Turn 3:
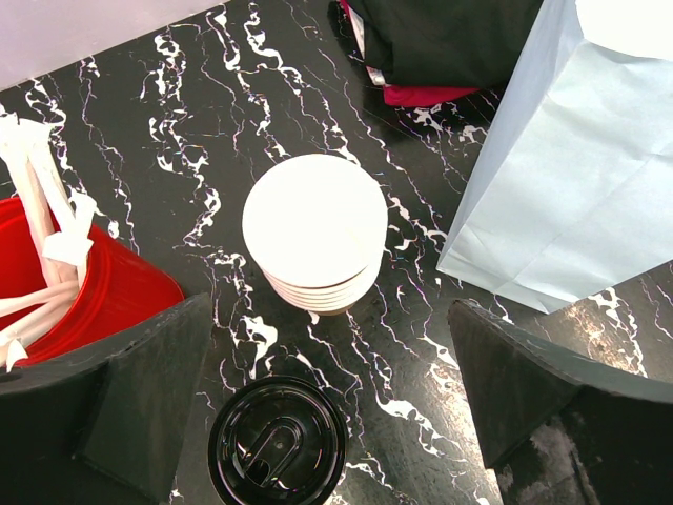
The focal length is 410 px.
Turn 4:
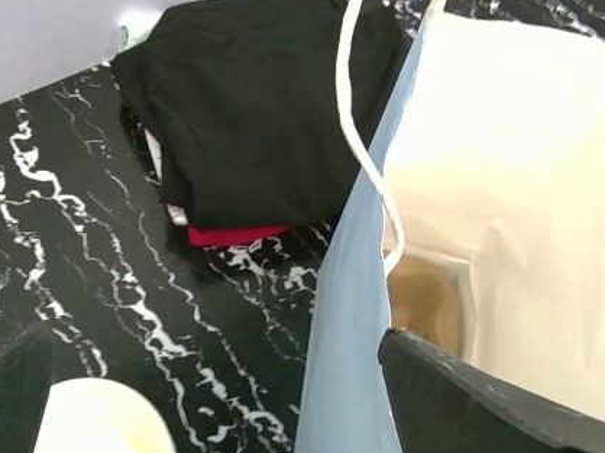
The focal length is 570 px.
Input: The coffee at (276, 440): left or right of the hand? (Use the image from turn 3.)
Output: left
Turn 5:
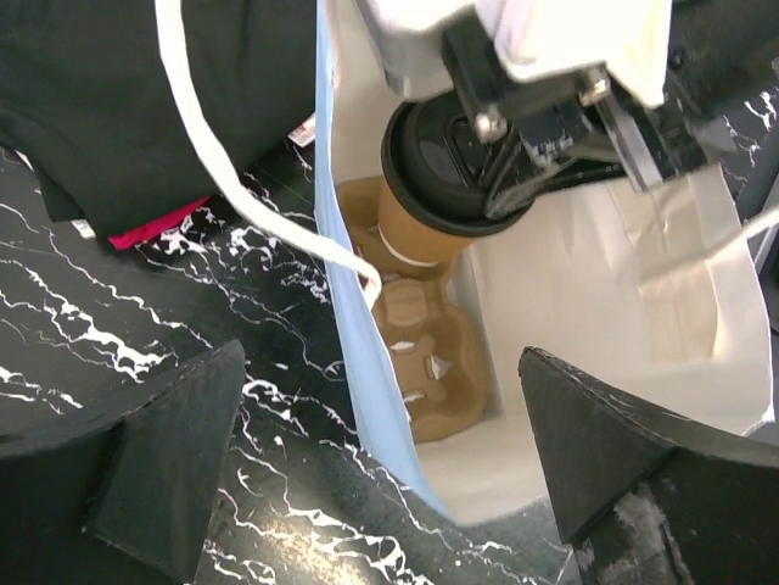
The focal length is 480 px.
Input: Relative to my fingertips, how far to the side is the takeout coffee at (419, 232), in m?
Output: 0.017 to the right
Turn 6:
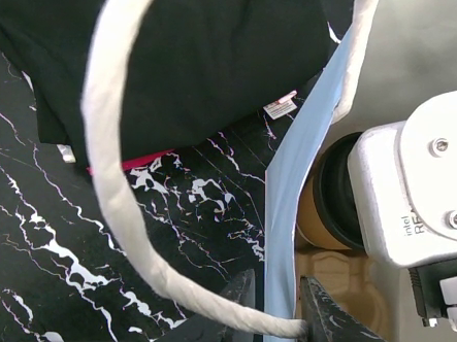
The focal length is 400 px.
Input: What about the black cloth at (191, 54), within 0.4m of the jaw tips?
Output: yes
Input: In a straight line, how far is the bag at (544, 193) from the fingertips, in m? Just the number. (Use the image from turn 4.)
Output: 0.273
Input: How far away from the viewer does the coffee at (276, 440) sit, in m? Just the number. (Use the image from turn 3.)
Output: 0.281
